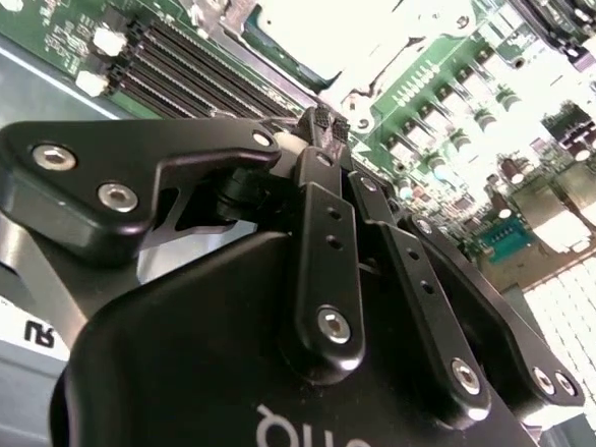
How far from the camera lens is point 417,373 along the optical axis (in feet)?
0.256

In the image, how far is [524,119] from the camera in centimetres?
18.4

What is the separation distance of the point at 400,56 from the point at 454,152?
0.188 feet

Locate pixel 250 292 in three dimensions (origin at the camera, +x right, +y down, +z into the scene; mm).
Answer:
(-9, 13, 77)

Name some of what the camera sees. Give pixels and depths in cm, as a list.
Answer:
- silver cpu cover (231,12): 15.0 cm

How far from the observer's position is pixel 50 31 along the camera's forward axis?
0.524ft

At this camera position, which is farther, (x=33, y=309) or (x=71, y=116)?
(x=71, y=116)

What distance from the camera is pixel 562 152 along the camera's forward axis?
19.6 centimetres

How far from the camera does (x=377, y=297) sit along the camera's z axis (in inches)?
3.78

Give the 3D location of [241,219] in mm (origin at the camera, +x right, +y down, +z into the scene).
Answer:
(-17, -1, 118)

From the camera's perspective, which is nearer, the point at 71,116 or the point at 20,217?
the point at 20,217

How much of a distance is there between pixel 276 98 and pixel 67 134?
11.4 cm

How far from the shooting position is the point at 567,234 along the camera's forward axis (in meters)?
0.192

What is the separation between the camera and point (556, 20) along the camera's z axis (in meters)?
0.154

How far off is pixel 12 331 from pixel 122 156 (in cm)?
5.8

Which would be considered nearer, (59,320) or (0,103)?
(59,320)

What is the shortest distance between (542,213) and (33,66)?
0.236 m

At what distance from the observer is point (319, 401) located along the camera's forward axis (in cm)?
6.5
